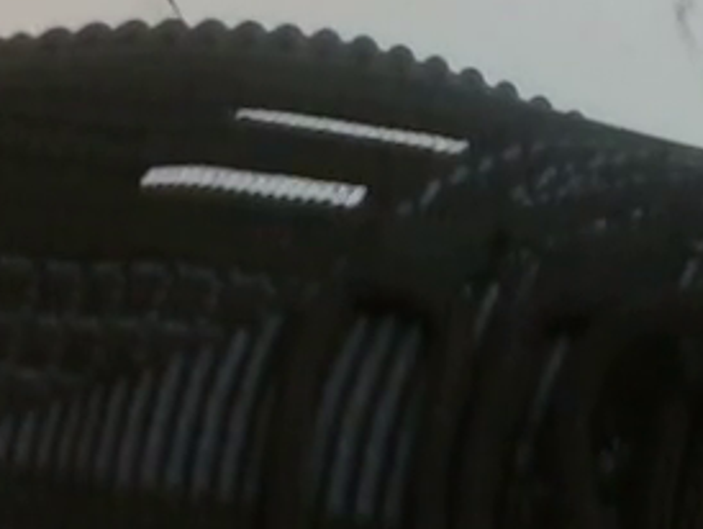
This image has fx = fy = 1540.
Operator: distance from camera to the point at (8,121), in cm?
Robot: 17.7
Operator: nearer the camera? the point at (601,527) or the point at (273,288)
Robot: point at (601,527)
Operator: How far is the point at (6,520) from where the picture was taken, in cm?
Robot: 15.9
